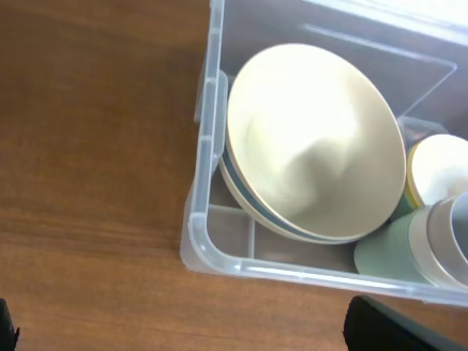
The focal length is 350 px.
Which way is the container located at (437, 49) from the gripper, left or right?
right
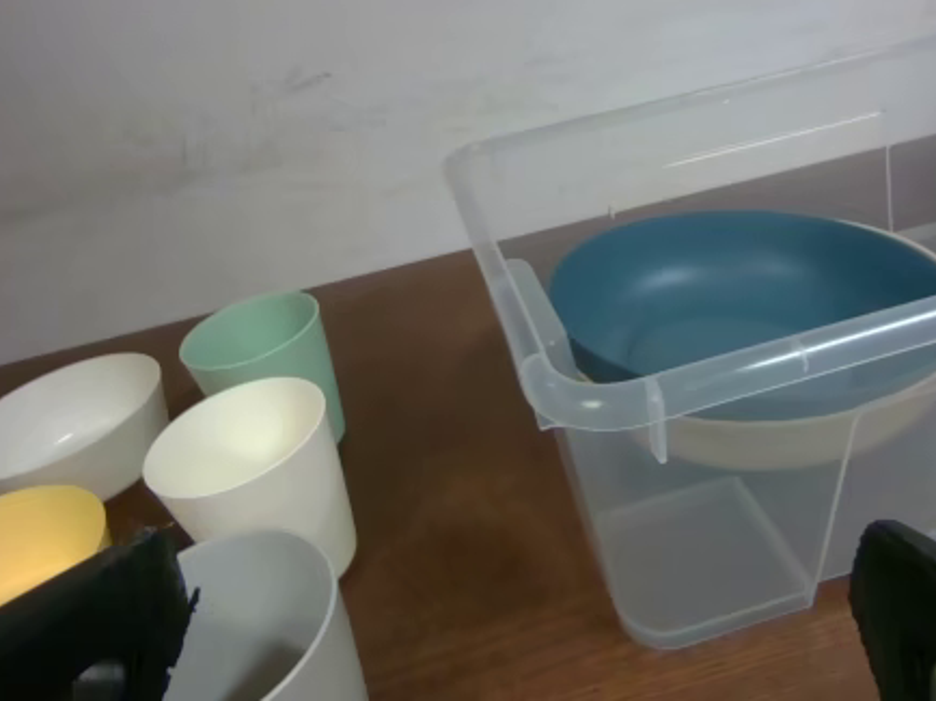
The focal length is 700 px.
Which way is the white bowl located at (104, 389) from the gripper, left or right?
left
